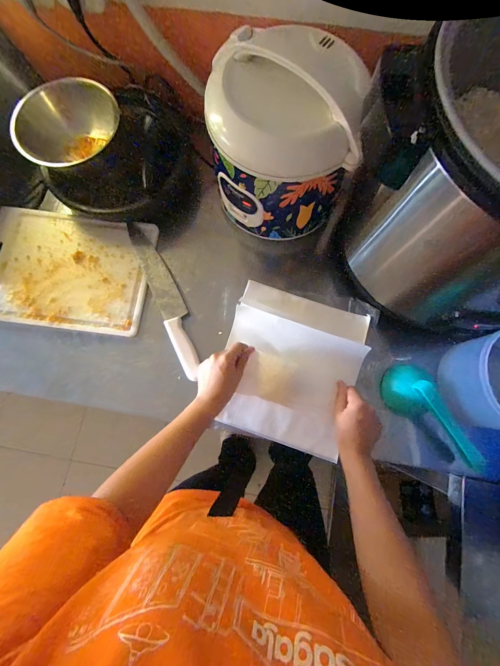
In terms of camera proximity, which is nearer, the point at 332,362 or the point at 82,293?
the point at 332,362

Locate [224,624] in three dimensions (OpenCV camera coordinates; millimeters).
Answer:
(-18, 203, 193)

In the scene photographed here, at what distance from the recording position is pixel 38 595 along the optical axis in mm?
197

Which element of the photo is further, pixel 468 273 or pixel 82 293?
pixel 82 293

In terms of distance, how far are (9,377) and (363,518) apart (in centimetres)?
69.9

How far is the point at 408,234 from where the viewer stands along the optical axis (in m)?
0.452

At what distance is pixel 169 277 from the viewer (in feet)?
1.849

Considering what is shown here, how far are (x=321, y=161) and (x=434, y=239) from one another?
0.217 m

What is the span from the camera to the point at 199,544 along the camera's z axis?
25.3 centimetres

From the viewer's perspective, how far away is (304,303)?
1.829ft

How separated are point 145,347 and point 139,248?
205 millimetres

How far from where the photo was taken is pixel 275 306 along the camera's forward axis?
562mm

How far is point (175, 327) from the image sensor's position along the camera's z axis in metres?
0.532

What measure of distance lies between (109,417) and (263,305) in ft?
1.242

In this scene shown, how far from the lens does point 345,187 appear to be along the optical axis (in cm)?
45.4

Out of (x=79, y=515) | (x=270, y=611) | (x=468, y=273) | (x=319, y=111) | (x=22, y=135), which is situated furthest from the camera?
(x=22, y=135)

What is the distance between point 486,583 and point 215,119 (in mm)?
918

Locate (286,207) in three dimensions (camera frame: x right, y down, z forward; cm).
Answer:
(6.0, -21.1, 46.5)

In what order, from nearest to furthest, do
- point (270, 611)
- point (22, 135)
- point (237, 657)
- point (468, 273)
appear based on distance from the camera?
1. point (237, 657)
2. point (270, 611)
3. point (468, 273)
4. point (22, 135)

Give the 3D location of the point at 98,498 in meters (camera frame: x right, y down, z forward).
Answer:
(-0.177, 0.193, 0.325)

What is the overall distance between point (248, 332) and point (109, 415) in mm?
322

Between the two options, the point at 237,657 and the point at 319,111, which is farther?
the point at 319,111

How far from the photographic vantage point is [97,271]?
0.564 m
